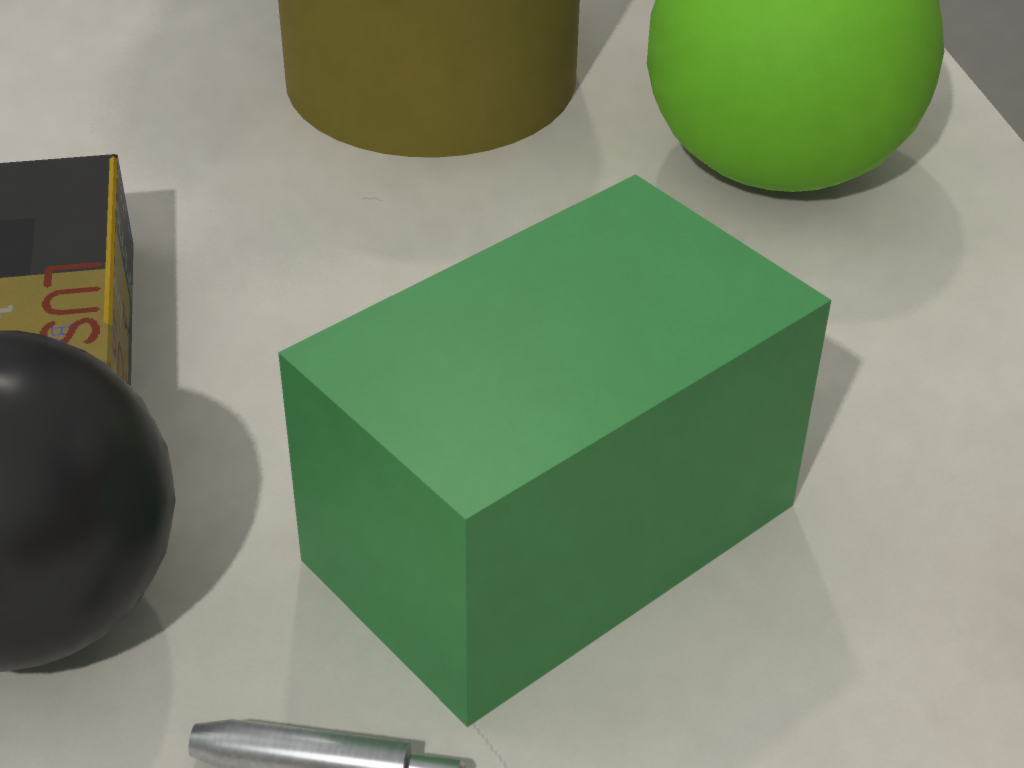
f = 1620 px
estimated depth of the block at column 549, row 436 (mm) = 296
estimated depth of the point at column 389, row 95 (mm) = 456
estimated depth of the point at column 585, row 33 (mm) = 522
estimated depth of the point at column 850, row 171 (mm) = 433
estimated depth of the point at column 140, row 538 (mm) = 306
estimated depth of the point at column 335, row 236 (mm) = 439
